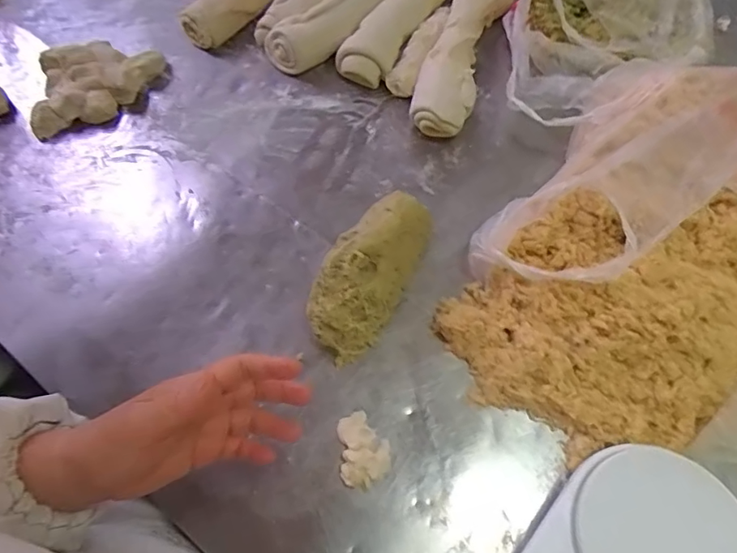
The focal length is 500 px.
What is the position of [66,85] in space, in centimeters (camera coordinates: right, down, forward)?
(-37.9, -23.9, 63.0)

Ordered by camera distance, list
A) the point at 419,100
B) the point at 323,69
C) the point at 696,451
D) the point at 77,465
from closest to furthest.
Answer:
the point at 77,465 → the point at 696,451 → the point at 419,100 → the point at 323,69

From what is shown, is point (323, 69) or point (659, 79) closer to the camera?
point (659, 79)

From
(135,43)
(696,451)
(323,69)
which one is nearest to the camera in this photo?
(696,451)

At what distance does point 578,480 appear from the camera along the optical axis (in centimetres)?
42.2

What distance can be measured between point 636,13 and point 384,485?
1.979ft

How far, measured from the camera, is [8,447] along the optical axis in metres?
0.314

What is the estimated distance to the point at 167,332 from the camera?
20.23 inches

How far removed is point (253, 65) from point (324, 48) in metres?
0.096

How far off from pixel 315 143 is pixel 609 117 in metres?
0.327

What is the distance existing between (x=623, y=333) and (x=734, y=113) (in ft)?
0.786

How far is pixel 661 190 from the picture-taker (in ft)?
1.475

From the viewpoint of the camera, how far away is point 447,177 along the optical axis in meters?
0.593

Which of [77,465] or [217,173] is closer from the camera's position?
[77,465]

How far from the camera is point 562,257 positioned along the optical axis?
1.597ft

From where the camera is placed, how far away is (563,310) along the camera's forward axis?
0.455 metres

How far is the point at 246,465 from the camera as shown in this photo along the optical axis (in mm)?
453

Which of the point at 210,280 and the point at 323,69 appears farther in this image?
the point at 323,69

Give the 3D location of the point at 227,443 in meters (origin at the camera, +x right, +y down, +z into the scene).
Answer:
(-0.106, 0.126, 0.379)

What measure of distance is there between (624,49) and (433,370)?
0.451 metres

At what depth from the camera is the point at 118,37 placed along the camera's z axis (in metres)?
0.740

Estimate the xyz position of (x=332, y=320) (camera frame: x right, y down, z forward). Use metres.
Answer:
(-0.034, 0.042, 0.474)

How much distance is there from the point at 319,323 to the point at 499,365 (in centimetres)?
17.3
